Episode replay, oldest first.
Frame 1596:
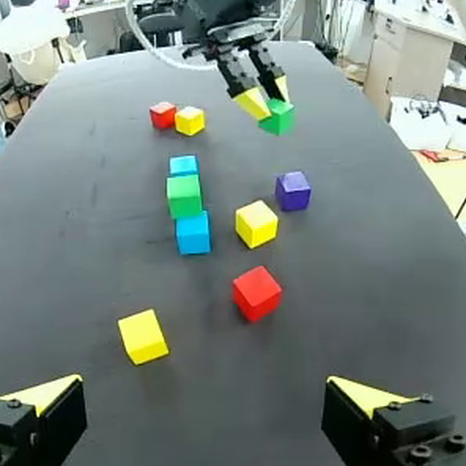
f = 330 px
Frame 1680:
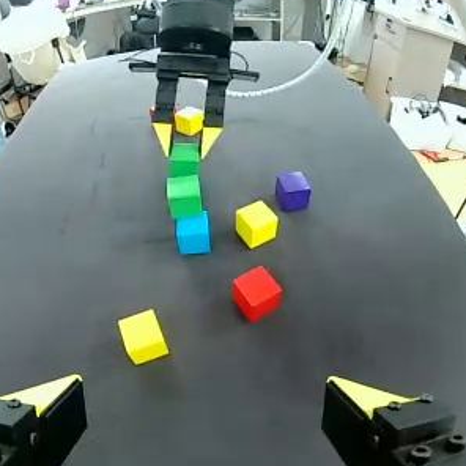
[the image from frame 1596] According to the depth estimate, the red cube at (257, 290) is 26.9 cm from the camera.
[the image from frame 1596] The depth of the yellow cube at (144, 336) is 25.1 cm.
